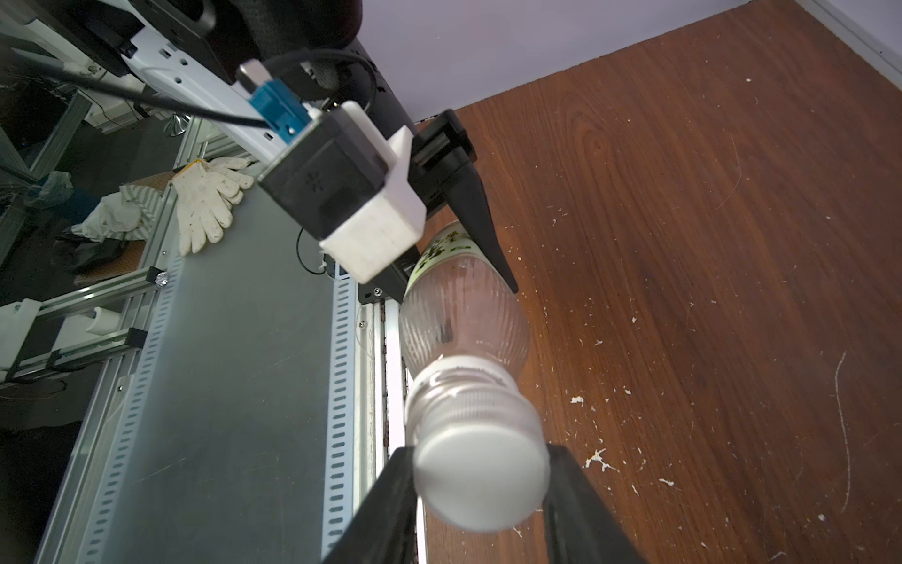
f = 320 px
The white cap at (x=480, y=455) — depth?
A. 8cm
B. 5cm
A
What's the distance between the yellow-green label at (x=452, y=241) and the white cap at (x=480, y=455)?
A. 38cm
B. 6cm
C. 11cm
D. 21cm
C
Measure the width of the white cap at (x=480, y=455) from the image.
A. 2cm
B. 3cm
B
